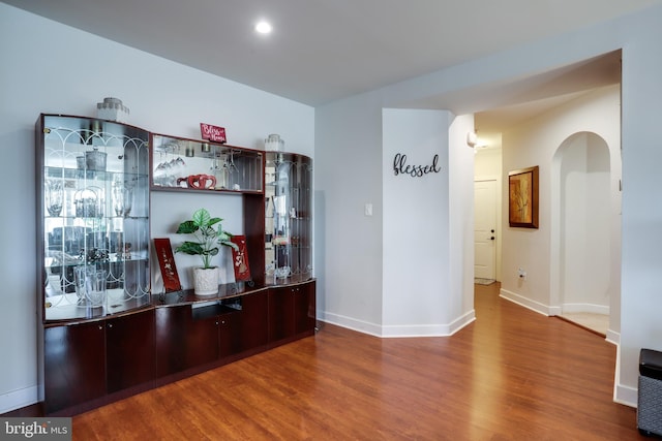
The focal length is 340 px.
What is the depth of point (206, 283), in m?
3.041
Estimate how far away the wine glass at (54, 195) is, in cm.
235.9
